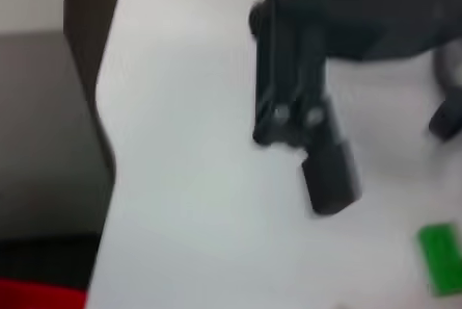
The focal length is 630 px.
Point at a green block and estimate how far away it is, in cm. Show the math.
Pixel: (438, 239)
Edge pixels: (436, 225), (454, 294)
Span in pixels = sqrt((454 - 436)^2 + (294 - 225)^2) = 71 px
Physical span: about 3.3 cm
Distance from the camera = focal length * physical span / span in pixels = 630 * 3.3 / 71 = 29.3 cm
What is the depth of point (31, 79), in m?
0.714
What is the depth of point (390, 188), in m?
0.322
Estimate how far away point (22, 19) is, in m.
0.658
